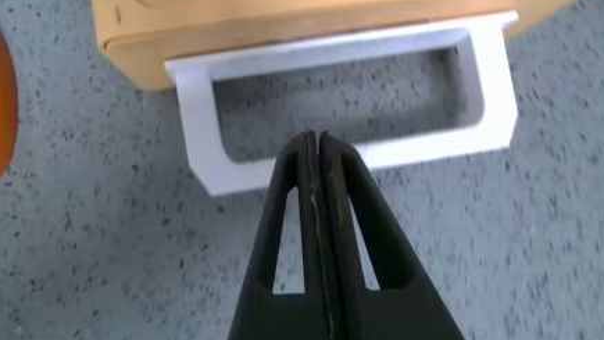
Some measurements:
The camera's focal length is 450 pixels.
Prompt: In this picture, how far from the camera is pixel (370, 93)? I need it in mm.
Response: Approximately 239mm.

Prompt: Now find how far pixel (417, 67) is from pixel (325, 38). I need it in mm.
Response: It's about 82mm.

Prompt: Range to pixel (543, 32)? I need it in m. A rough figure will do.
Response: Somewhere near 0.25m.

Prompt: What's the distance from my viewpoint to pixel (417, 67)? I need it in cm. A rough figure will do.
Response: 24cm or so.

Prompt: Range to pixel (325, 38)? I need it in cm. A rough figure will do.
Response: Depth: 18cm.

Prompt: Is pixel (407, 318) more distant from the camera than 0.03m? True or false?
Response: True.

